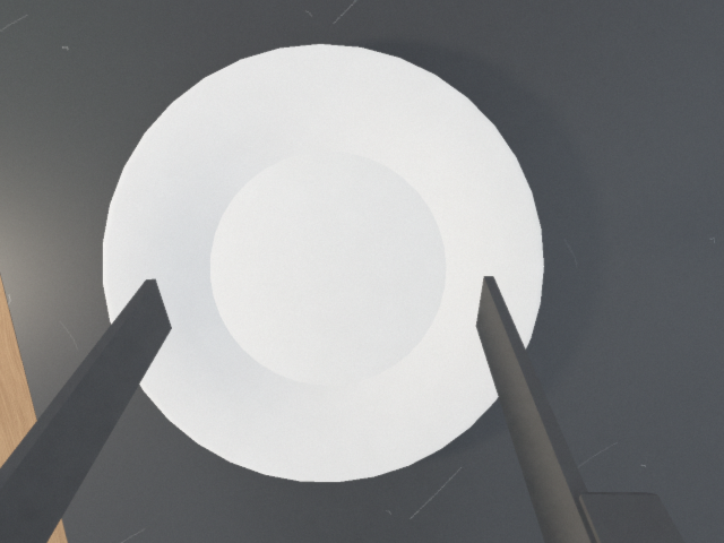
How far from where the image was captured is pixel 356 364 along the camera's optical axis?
254mm

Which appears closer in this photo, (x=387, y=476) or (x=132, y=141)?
(x=132, y=141)

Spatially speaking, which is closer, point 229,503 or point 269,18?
point 269,18

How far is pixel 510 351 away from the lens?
0.109m

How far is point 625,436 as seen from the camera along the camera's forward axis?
10.74 inches

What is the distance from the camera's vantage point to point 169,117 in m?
0.218

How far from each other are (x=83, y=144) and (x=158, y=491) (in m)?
0.203

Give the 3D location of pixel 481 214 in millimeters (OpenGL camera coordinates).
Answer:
(66, 32, -241)

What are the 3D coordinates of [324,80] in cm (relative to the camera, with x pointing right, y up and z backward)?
(-2.0, 9.8, -22.5)

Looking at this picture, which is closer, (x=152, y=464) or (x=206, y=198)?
(x=206, y=198)

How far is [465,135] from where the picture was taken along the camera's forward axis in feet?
0.758

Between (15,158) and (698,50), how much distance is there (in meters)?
0.387

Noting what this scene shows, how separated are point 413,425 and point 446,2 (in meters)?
0.236

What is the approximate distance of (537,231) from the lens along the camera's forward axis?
9.25 inches

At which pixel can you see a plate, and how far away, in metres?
(322, 259), 0.246 metres

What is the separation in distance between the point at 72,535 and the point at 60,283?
0.151 m

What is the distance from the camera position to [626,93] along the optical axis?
0.251 metres

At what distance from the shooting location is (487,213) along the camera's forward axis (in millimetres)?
240
